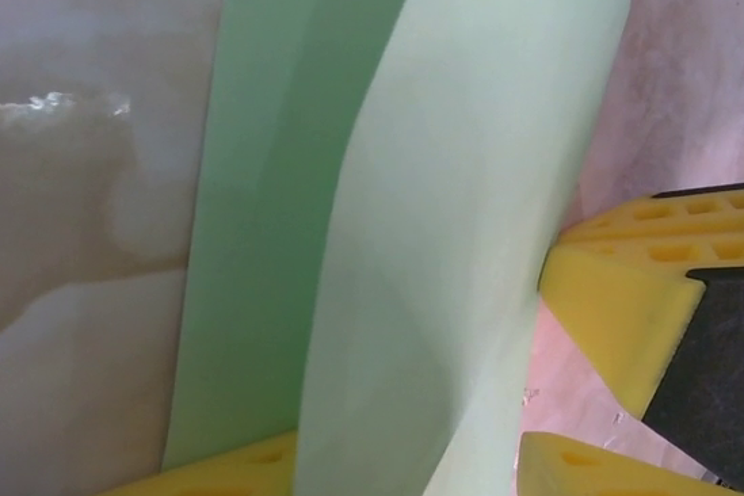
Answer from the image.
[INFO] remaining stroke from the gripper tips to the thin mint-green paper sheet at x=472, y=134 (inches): 1.1
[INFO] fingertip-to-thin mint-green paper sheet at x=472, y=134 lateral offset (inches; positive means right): 0.3
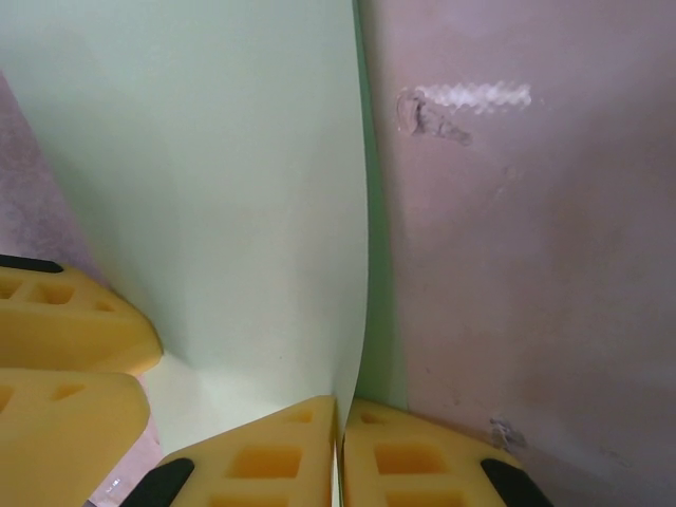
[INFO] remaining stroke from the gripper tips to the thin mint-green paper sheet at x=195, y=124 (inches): 0.6
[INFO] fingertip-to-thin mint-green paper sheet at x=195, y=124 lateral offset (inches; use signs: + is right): -1.1
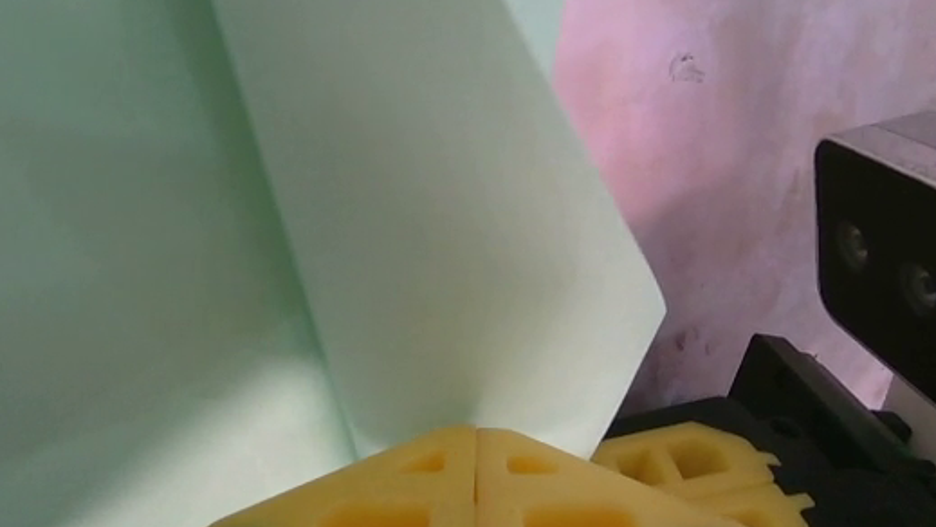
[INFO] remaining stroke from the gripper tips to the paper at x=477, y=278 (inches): 0.3
